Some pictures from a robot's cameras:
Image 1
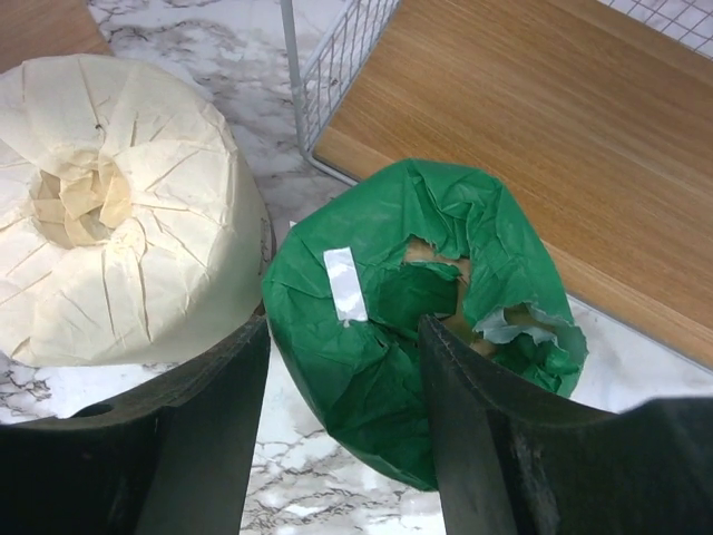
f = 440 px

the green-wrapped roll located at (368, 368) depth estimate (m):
0.14
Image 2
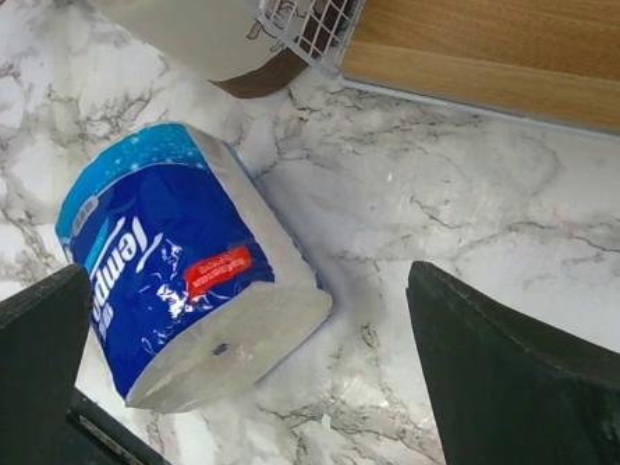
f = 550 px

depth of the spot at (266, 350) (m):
0.28
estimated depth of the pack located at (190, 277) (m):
0.22
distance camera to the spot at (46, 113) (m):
0.48
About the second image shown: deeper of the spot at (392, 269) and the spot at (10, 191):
spot at (10, 191)
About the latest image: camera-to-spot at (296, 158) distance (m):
0.33
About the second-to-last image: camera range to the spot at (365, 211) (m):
0.16
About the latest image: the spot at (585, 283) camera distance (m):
0.24
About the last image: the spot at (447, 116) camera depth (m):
0.28
